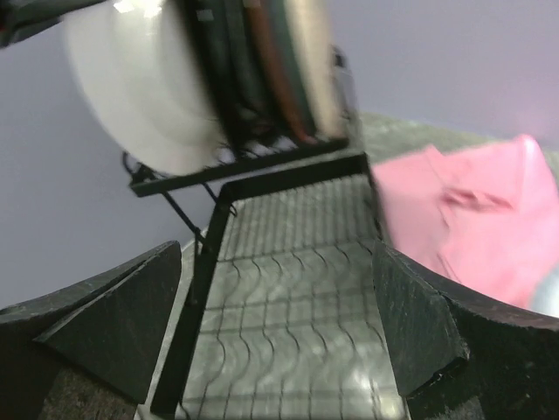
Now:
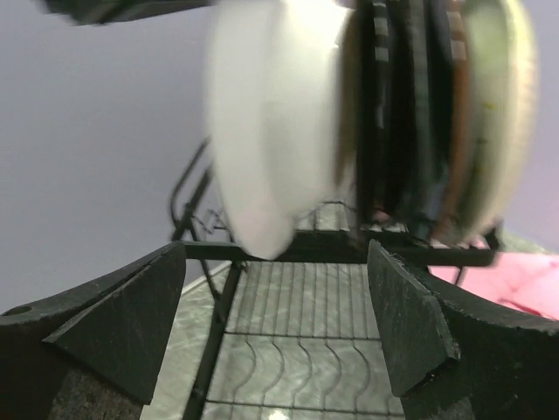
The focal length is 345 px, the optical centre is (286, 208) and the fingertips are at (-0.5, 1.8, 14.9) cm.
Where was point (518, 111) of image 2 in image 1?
[301, 28]
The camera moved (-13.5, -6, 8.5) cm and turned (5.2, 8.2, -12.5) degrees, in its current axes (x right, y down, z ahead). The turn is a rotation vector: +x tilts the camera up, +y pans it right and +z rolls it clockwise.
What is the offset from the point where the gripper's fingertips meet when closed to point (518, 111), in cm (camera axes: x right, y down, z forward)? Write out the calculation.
Match in image 1: (301, 28)
Lens distortion: small
Corrected for the turn = (301, 28) rotated by (-5.2, -8.2, 12.5) degrees = (286, 68)
Shift in x = 286 - 518 = -232 px
Pixels from centre = 286 - 286 = 0 px
Depth = (focal length · move right - pixels from centre · move ahead) / shift = (345 · (-13.5) - 0 · 8.5) / (-232) = (-4657.5 - 0) / (-232) = -4657.5 / (-232) = 20.1 cm
Right of the camera ≈ 13.8 cm
Down from the camera ≈ -5.7 cm
Offset = (right, down, depth) - fingertips = (13.8, -5.7, 20.1) - (-0.5, 1.8, 14.9) = (14.3, -7.5, 5.2) cm
Would the fingertips close on that exact spot? no
